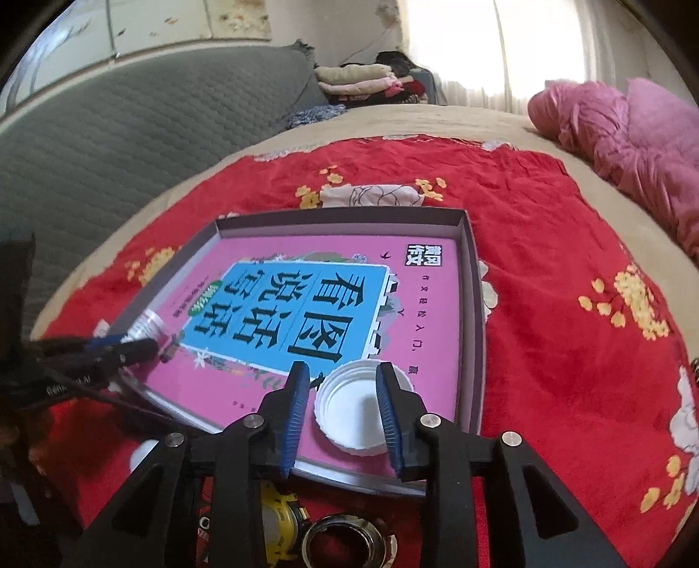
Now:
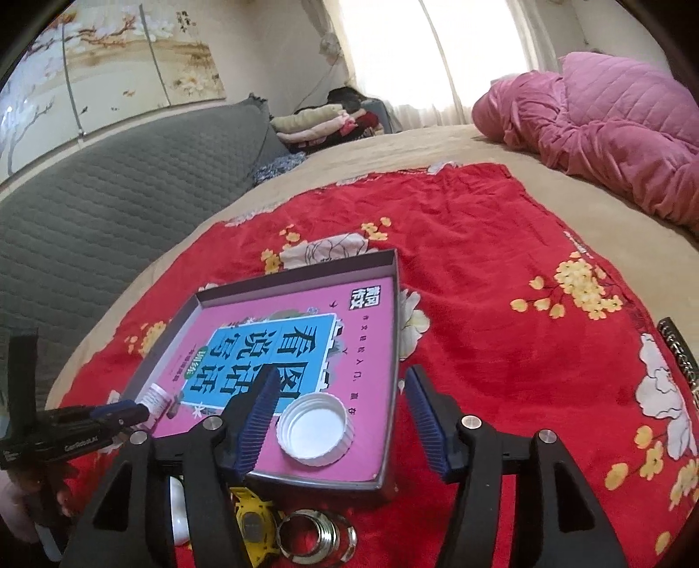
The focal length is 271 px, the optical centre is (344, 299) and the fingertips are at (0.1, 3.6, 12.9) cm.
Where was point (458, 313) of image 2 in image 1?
[529, 296]
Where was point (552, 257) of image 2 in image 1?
[610, 264]
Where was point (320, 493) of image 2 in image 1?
[361, 492]
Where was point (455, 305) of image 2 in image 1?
[526, 286]
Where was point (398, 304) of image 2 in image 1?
[466, 270]
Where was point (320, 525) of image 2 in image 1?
[367, 537]
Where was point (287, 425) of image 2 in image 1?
[325, 398]
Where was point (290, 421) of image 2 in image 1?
[329, 392]
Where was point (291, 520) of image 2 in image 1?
[329, 530]
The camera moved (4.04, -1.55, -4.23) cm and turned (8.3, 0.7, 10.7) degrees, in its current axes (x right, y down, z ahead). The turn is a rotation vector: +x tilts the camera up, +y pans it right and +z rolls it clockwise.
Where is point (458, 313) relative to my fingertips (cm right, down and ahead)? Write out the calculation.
Same point in image 1: (529, 296)
Lens distortion: too large to triangulate
Estimated depth ≈ 21.3 cm
Right of the camera ≈ 9.6 cm
Down from the camera ≈ 1.2 cm
From the fingertips = (right, down, depth) − fingertips = (9.6, 1.2, 21.3) − (0.1, 3.6, 12.9) = (9.5, -2.4, 8.4) cm
Between the fingers? no
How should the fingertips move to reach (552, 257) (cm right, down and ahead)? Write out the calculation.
Same point in image 1: (610, 264)
Lens distortion: too large to triangulate
Estimated depth ≈ 23.3 cm
Right of the camera ≈ 23.2 cm
Down from the camera ≈ -4.7 cm
From the fingertips = (right, down, depth) − fingertips = (23.2, -4.7, 23.3) − (0.1, 3.6, 12.9) = (23.1, -8.3, 10.4) cm
Between the fingers? no
